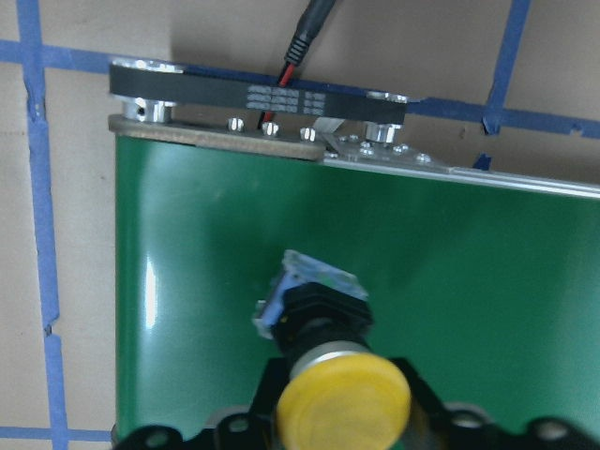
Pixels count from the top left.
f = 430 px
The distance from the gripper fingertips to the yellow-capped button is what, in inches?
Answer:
Approximately 1.3 inches.
